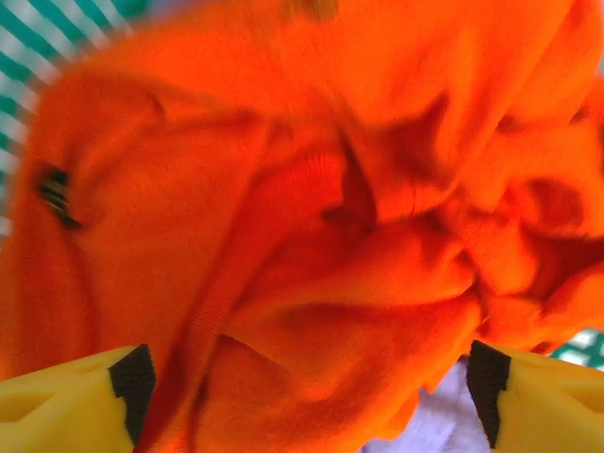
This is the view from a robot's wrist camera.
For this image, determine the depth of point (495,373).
Around 81 mm.
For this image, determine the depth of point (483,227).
Around 136 mm.
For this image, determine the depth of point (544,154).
Around 126 mm.
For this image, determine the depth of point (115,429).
Around 78 mm.
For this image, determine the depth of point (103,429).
Around 74 mm.
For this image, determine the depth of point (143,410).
Around 91 mm.
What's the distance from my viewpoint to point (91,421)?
It's roughly 70 mm from the lens.
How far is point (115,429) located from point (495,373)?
Straight line: 83 mm.
